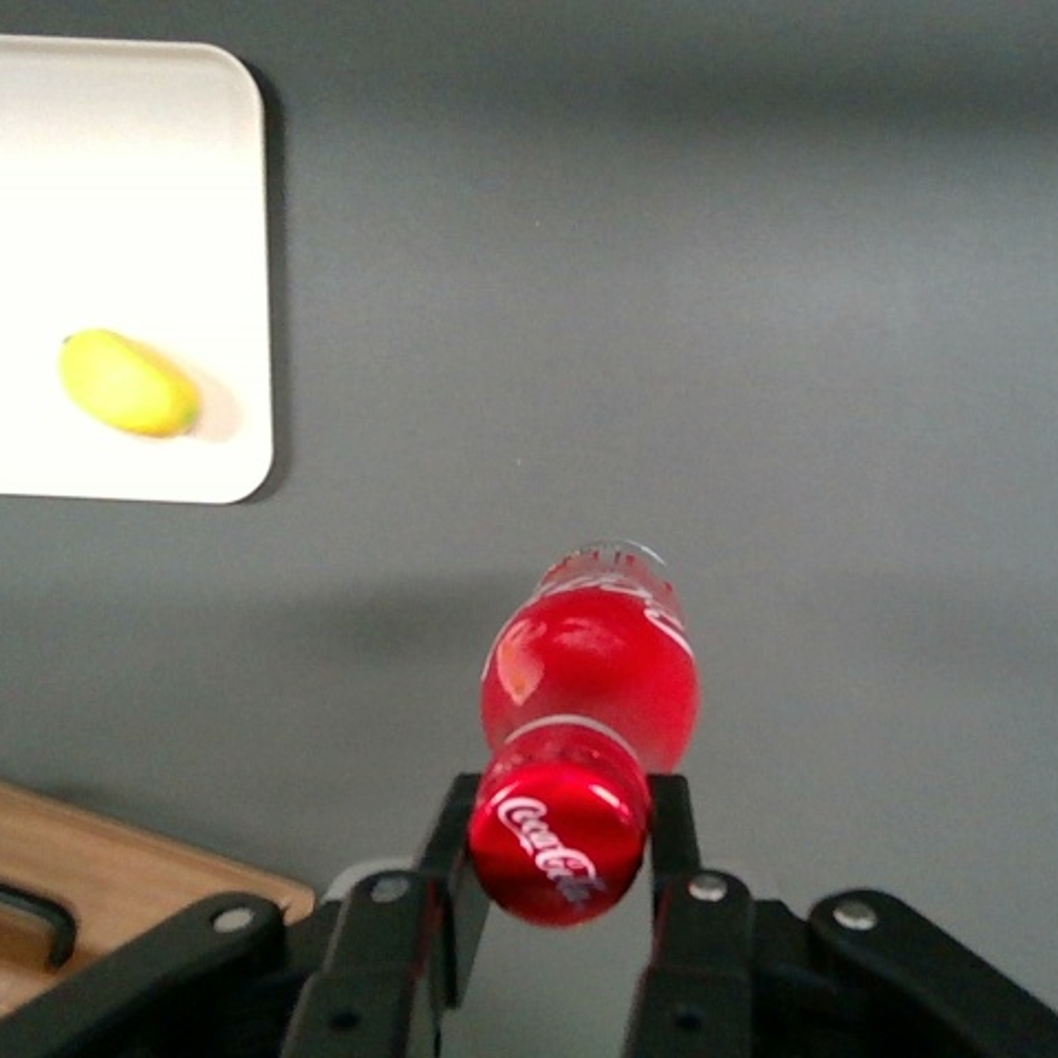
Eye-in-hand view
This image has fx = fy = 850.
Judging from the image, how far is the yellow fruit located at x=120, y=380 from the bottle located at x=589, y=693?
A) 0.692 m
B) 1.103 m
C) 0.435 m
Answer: C
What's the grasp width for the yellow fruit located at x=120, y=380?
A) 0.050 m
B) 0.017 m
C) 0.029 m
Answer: A
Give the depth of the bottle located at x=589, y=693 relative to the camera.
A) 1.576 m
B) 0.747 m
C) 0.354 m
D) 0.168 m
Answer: D
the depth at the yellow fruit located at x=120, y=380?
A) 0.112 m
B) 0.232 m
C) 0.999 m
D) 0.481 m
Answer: D
